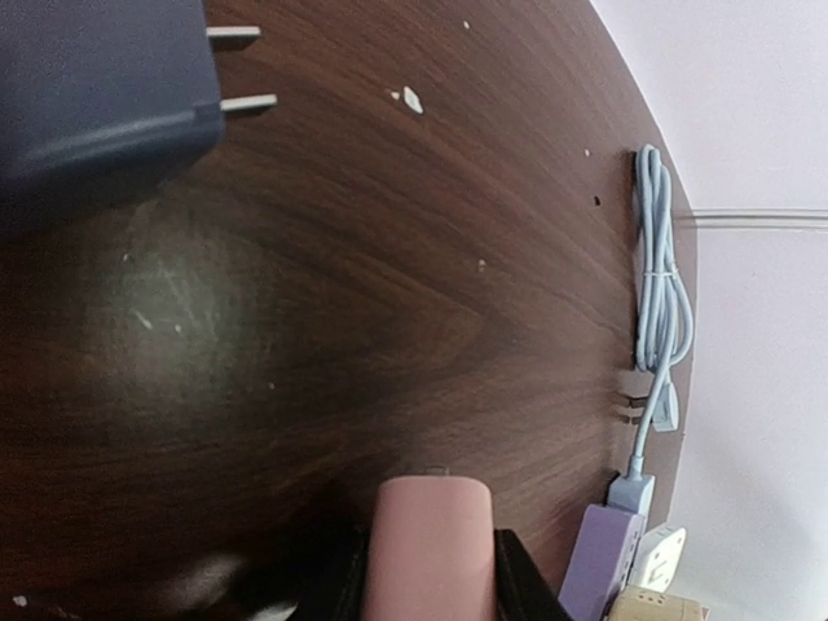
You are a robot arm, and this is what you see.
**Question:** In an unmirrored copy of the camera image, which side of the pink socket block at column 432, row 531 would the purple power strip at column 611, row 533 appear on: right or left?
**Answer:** right

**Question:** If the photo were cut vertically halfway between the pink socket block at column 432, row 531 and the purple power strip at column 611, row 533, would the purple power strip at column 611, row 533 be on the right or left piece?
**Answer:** right

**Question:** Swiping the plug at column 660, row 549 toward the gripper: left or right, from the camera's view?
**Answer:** left

